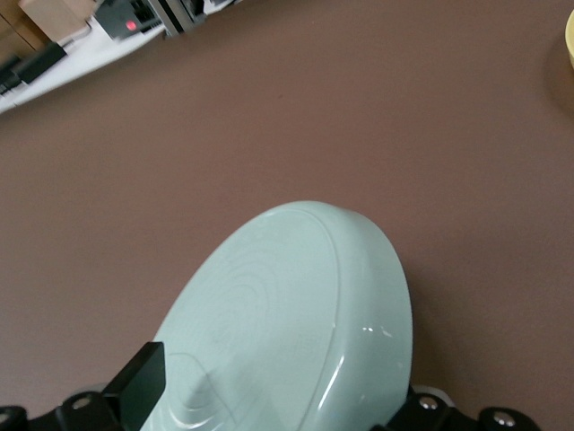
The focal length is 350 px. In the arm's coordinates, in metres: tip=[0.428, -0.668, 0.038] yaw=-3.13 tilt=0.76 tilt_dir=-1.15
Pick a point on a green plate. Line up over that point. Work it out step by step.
Green plate: at (287, 333)
Going straight down, the gripper lands at: (268, 350)
Offset right in the picture ≈ 0.023 m
Offset up in the picture ≈ -0.003 m
Picture right, in the arm's axes = (cos(yaw), sin(yaw)) = (cos(-3.13), sin(-3.13)) = (-1.000, -0.012)
Picture up, in the arm's axes = (-sin(yaw), cos(yaw)) = (0.012, -1.000)
Move = offset right * picture right + offset up * picture up = 0.023 * (-1.000, -0.012) + (-0.003) * (0.012, -1.000) = (-0.023, 0.003) m
New position = tip + move = (0.428, -0.668) + (-0.023, 0.003) = (0.405, -0.665) m
Length of the move = sqrt((-0.023)^2 + 0.003^2) = 0.023 m
Lined up before moving (within 0.02 m)? 0.023 >= 0.02, so no
